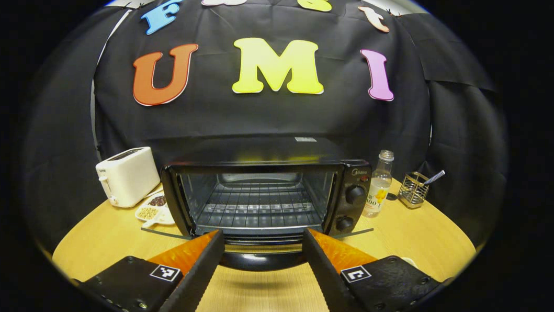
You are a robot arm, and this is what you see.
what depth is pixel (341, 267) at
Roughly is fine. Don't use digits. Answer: Seven centimetres
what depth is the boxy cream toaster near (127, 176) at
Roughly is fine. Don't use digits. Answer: Thirty-two centimetres
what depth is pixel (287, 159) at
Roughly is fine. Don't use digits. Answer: Twenty-three centimetres
